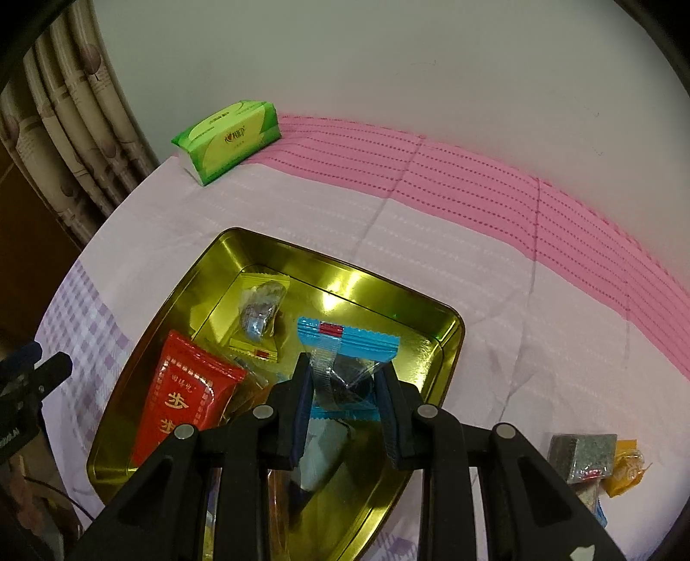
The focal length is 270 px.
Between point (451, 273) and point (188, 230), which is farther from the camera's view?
point (188, 230)

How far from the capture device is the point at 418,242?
221 millimetres

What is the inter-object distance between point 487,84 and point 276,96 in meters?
0.332

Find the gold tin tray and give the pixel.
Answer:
(449, 345)

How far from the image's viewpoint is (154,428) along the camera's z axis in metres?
0.124

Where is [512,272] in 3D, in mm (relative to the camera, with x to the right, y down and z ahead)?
(147, -17, 198)

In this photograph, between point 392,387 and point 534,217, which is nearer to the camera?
point 392,387

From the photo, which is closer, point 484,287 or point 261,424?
point 261,424

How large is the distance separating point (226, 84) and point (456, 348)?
56.7 centimetres

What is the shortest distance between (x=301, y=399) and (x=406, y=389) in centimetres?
3.8

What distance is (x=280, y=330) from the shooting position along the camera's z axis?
187mm

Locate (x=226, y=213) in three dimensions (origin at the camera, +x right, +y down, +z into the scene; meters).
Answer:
(-0.128, -0.087, 0.265)

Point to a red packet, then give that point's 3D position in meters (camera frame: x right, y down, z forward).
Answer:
(186, 393), at (-0.096, 0.062, 0.134)

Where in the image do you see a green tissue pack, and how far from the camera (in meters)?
[229, 137], 0.279 meters

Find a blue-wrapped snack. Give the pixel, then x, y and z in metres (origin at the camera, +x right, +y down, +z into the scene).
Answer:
[345,345], at (0.001, 0.021, 0.106)

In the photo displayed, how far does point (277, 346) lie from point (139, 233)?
269 mm

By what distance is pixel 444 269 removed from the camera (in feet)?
0.674

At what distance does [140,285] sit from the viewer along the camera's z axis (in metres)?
0.226

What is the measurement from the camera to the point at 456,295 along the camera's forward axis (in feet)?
0.632

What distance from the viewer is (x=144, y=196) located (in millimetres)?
320

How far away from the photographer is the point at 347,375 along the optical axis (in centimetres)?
9.9

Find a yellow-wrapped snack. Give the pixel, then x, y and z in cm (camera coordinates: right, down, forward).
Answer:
(261, 310), at (-5.5, 1.2, 17.5)
